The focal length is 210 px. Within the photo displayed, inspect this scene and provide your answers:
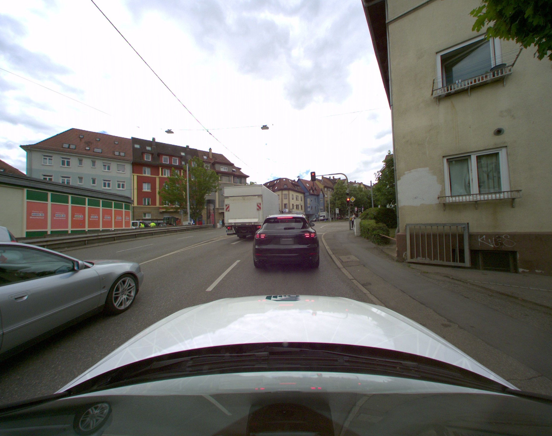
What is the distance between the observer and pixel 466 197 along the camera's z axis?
542 centimetres

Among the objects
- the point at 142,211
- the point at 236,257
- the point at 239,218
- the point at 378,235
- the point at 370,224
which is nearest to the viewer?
the point at 236,257

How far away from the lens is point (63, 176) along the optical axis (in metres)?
36.9

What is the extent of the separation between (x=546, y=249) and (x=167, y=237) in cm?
2113

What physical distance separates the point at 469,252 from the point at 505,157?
249 centimetres

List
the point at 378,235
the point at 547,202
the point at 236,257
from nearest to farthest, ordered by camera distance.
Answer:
the point at 547,202 → the point at 236,257 → the point at 378,235

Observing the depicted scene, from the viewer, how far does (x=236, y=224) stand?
42.9ft

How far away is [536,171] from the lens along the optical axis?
4.80m

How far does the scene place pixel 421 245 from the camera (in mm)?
5925

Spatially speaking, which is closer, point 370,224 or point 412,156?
point 412,156

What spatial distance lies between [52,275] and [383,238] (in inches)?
365

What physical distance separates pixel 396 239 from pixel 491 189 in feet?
8.28

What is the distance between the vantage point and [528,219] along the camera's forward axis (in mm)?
4845

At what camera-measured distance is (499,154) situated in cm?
517

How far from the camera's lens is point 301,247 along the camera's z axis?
5.60 m

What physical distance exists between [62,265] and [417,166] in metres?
7.87

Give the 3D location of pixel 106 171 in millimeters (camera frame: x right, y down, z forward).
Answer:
(-34018, -8854, 40565)

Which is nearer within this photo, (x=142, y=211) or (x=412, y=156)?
(x=412, y=156)

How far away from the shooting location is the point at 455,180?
5.77 meters

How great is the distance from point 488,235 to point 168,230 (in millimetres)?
23173

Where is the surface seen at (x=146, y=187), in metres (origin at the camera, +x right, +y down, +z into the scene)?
(-28.83, -6.30, 44.57)

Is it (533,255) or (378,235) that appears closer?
(533,255)

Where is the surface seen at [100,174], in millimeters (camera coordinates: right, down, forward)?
(-34606, -8044, 39791)
